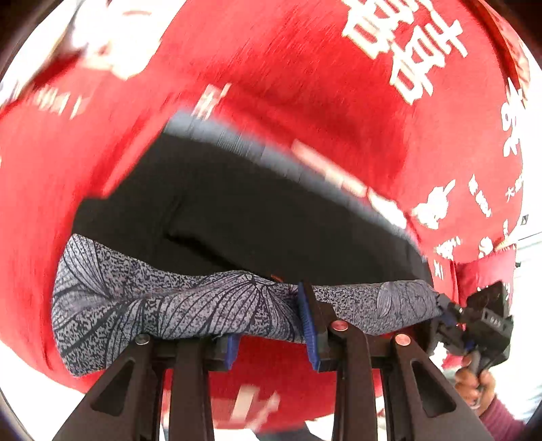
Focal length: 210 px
So which is further, pixel [166, 180] or the red cloth at [305, 84]? Tell me briefly.
I'd go with the red cloth at [305, 84].
Tell me if pixel [225, 142] is nearer to the camera than 50 cm.
Yep
I'm checking: pixel [372, 256] further than 48 cm from the camera?
Nope
